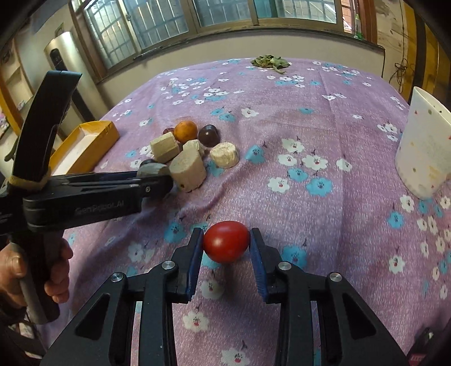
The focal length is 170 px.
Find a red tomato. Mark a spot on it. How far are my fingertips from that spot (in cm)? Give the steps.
Where the fingertips would meet: pixel (225, 235), depth ≈ 12.9 cm
Red tomato: pixel (227, 241), depth ≈ 10.3 cm
Ahead = object depth − fingertip depth = 10.3 − 12.9 = -2.6 cm
Right of the fingertips ≈ 0.1 cm
Down from the fingertips ≈ -0.4 cm
Distance = √(ahead² + right² + down²) = √((-2.6)² + 0.1² + (-0.4)²) = 2.6 cm
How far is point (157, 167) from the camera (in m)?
0.165
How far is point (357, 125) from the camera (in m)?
0.185
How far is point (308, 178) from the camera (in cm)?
15.5
